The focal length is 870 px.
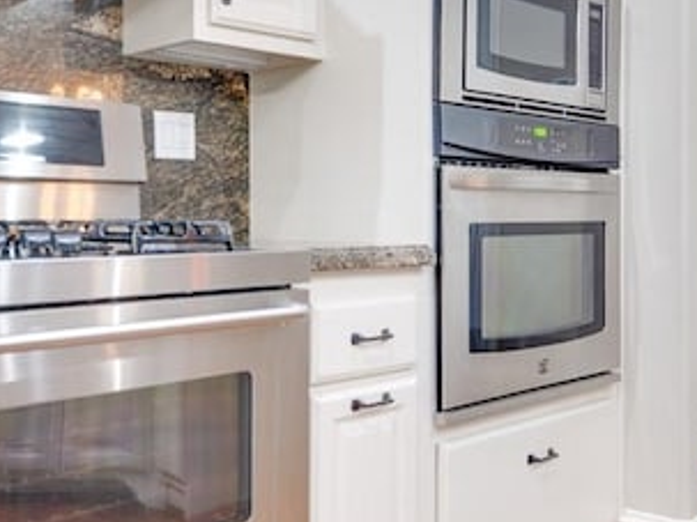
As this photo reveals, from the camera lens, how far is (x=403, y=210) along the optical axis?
1872mm

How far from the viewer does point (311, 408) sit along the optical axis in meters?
1.62

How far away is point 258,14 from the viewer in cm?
182

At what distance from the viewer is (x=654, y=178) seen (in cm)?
239

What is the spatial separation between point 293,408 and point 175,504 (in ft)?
0.84

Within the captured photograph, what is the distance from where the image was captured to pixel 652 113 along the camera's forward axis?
2394 millimetres

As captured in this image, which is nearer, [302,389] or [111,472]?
[111,472]

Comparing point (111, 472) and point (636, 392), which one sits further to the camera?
point (636, 392)

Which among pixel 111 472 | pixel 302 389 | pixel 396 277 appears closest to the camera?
pixel 111 472

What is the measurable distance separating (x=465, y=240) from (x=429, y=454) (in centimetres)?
47

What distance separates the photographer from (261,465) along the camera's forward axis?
4.80 feet

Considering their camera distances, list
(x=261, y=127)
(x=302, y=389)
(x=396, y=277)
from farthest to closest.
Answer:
(x=261, y=127), (x=396, y=277), (x=302, y=389)

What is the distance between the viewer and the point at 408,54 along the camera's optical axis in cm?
188

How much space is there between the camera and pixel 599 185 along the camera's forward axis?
2.31 m

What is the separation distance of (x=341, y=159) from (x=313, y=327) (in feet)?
1.63

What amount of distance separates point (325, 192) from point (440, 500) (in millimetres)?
724

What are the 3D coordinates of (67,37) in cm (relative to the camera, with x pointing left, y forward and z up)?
(60, 182, 48)

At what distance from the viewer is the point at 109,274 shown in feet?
4.04

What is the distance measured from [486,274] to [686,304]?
0.68m

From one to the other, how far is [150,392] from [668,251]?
159 centimetres

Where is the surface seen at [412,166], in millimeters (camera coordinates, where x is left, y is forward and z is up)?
(-138, 1878, 205)

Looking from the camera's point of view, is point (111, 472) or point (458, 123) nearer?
point (111, 472)

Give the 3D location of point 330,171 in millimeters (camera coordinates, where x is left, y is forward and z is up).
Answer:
(43, 1983, 206)
